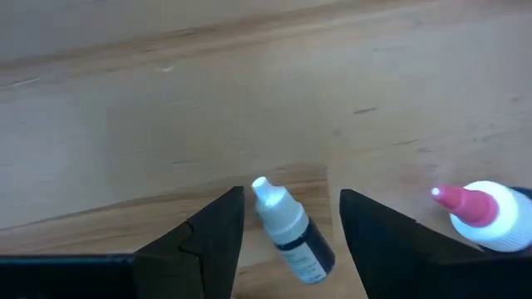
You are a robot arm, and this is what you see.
**Slicing the image top to bottom at a point between the small white-capped dropper bottle @ (x=290, y=235) and the red-tipped bottle @ (x=481, y=218), would the small white-capped dropper bottle @ (x=290, y=235) be in the left or right half?**
left

**From the viewpoint of someone standing in front of the camera but facing toward the lens, on which side, right or left, does the red-tipped bottle @ (x=481, y=218) sit relative to the small white-capped dropper bottle @ (x=290, y=235)?**
left

